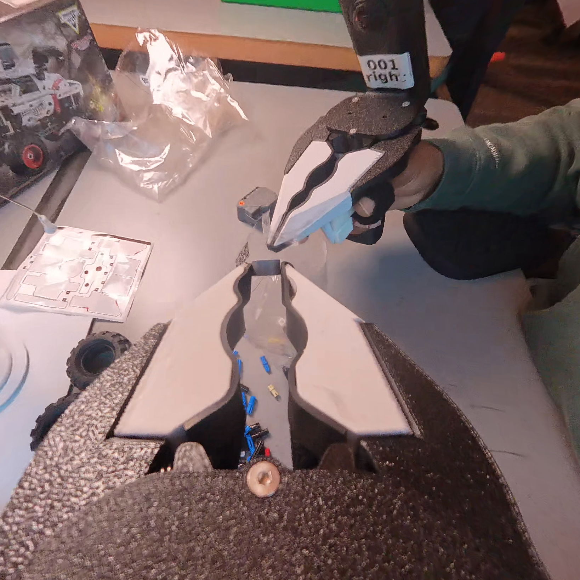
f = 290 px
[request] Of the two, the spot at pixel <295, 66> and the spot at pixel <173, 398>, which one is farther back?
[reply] The spot at pixel <295, 66>
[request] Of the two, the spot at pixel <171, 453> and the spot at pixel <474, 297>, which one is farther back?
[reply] The spot at pixel <474, 297>
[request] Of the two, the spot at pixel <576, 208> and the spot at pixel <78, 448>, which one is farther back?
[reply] The spot at pixel <576, 208>
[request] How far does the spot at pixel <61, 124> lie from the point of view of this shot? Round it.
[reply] Roughly 36cm
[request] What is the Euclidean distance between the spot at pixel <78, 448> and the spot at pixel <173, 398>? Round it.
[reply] Roughly 2cm
